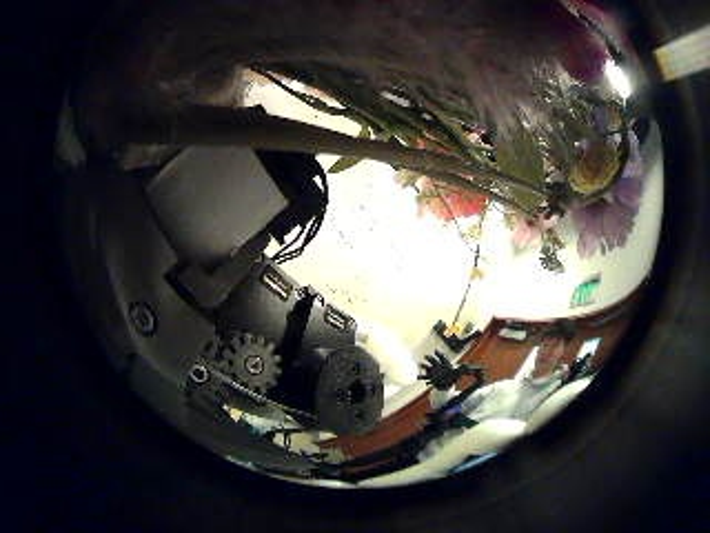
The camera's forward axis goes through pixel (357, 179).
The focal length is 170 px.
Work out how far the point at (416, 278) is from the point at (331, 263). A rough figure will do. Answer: About 68cm
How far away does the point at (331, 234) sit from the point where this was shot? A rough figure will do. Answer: About 125cm
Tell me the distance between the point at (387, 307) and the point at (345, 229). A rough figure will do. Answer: About 69cm
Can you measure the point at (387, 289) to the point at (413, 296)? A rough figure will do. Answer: About 24cm
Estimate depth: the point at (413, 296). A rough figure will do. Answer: About 111cm
